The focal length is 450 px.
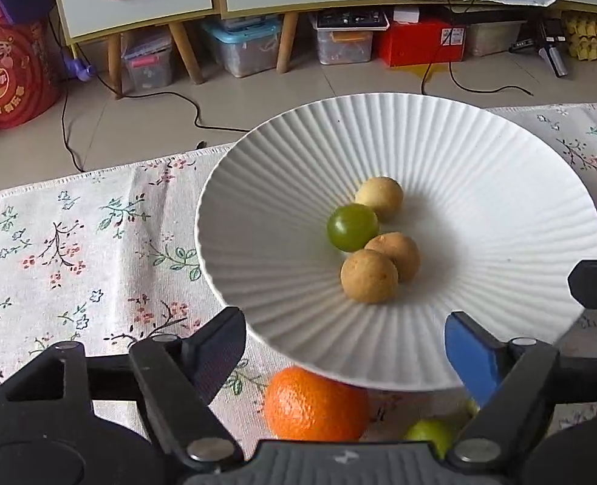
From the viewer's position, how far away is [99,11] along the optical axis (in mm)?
864

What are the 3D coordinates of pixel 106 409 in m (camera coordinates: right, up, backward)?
(-0.093, -0.080, -0.193)

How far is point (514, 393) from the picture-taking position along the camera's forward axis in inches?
2.92

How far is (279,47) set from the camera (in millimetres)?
1074

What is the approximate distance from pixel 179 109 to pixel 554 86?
38.57 inches

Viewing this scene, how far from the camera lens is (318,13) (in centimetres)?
102.3

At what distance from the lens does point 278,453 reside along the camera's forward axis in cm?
6.2

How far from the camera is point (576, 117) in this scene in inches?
13.33

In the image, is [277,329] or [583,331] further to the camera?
[583,331]

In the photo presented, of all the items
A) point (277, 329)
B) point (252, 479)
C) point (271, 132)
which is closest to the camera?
point (252, 479)

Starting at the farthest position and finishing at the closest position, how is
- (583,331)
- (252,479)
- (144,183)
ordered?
(144,183) → (583,331) → (252,479)

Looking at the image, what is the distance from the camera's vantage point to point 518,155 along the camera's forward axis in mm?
246

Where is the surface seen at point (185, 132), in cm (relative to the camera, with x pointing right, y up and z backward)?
(-24.7, 23.3, -93.7)

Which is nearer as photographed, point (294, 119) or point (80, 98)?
point (294, 119)

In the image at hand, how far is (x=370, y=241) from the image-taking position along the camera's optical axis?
218mm

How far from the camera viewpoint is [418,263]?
217mm

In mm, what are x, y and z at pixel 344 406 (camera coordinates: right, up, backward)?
(16, -60, -158)

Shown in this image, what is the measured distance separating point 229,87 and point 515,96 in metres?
0.72

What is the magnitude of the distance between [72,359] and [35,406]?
0.90 inches

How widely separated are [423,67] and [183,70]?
63.3 centimetres

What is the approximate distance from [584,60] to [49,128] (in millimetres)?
1592

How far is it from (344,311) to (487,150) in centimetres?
14.2

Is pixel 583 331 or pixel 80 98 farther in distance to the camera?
pixel 80 98
